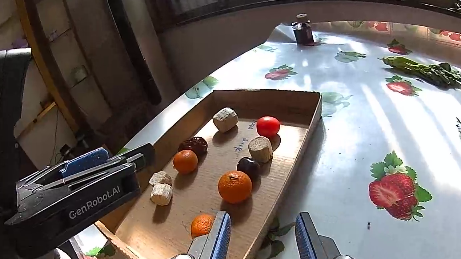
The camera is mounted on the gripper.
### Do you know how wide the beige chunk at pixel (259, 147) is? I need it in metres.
0.027m

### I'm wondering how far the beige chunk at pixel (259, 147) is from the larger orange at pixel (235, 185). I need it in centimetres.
6.5cm

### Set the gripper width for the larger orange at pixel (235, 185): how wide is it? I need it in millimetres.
35mm

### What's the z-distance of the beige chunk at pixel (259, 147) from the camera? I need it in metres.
0.267m

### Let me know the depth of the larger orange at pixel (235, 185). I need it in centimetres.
22.2cm

